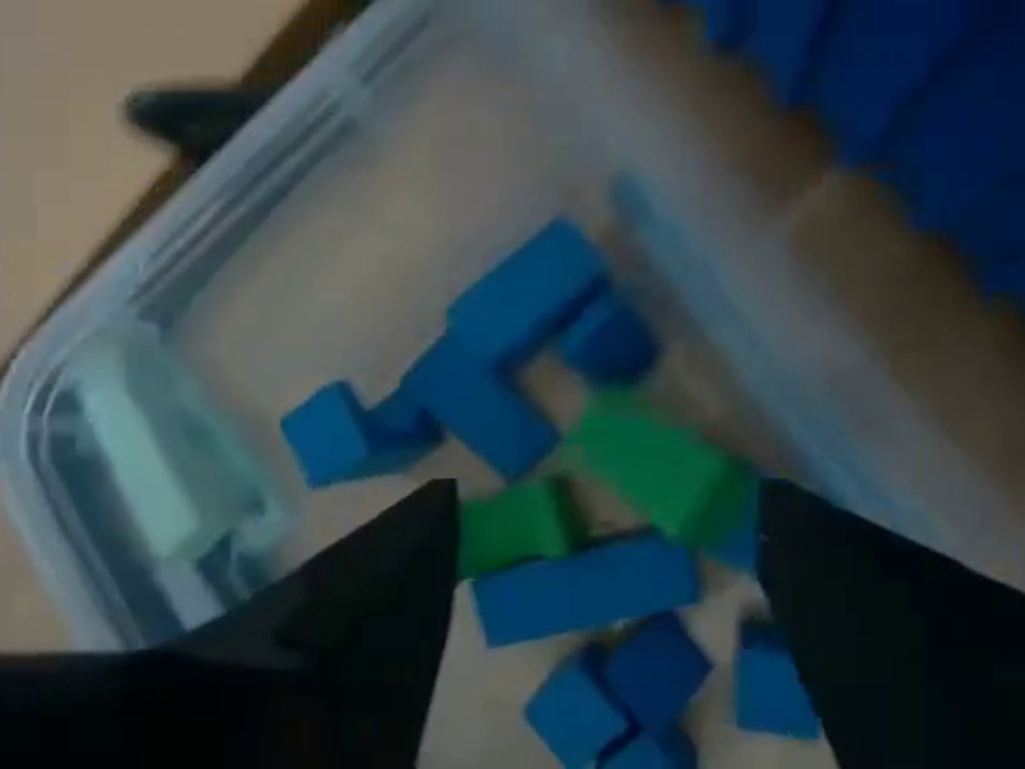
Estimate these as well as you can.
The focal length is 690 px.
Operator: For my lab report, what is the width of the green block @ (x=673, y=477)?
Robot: 0.032 meters
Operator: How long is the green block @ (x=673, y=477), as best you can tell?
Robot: 0.067 meters
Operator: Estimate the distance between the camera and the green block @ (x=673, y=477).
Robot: 0.241 meters
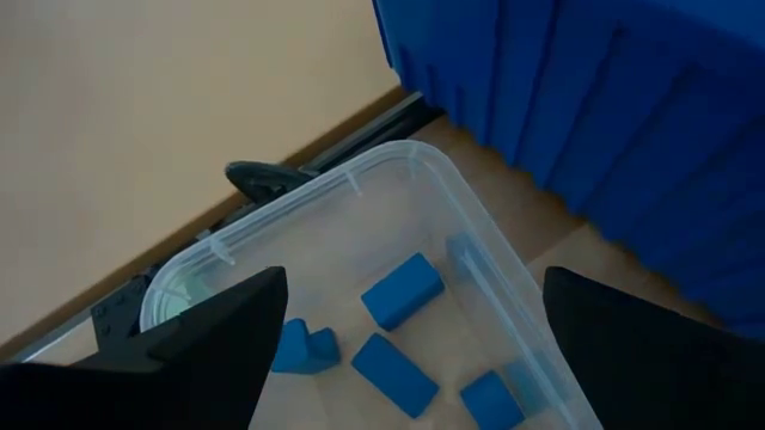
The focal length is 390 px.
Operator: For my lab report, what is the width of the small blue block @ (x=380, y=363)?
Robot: 0.031 meters
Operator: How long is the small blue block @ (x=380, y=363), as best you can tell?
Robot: 0.065 meters
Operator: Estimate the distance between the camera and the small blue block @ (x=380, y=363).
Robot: 0.300 meters
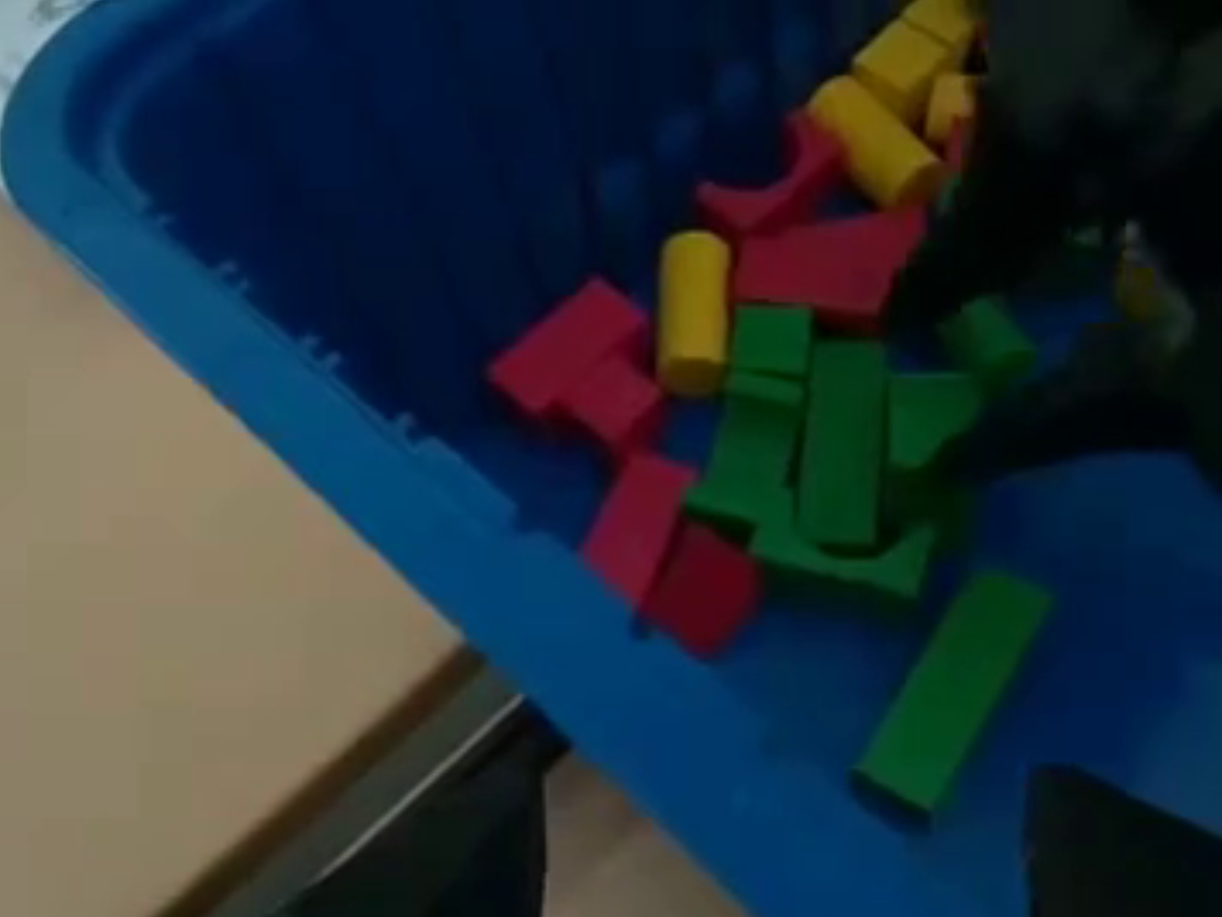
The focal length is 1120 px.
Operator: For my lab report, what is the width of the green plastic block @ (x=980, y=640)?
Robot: 0.029 meters
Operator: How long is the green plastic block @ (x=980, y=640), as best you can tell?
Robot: 0.087 meters
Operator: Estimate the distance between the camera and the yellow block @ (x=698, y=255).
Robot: 0.446 meters
